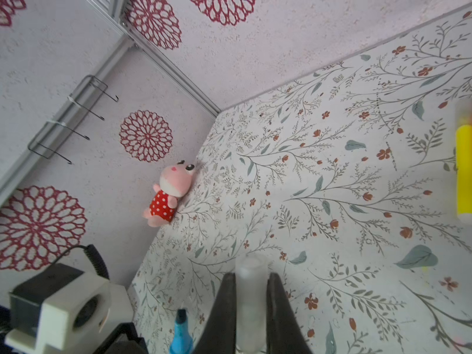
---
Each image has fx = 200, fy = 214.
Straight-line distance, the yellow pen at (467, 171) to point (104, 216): 32 inches.
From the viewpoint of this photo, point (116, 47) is 25 inches away.
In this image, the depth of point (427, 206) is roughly 8 inches.
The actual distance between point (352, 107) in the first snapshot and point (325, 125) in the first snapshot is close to 2 inches.
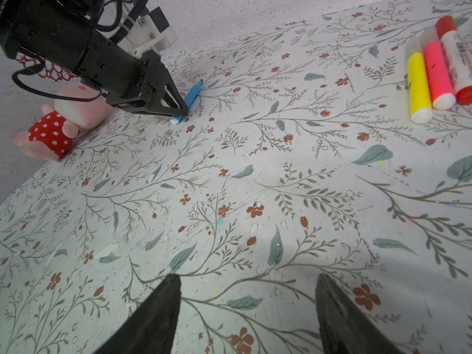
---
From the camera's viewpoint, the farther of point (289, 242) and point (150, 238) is point (150, 238).
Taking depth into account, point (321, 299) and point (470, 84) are 9 inches apart.
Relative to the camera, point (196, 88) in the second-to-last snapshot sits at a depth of 31 inches.
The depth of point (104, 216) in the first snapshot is 26 inches.
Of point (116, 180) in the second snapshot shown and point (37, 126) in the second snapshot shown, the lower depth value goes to point (116, 180) in the second snapshot shown.
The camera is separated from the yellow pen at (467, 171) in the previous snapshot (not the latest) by 7 inches.
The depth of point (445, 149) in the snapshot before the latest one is 8 inches.
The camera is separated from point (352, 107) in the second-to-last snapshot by 13 inches.
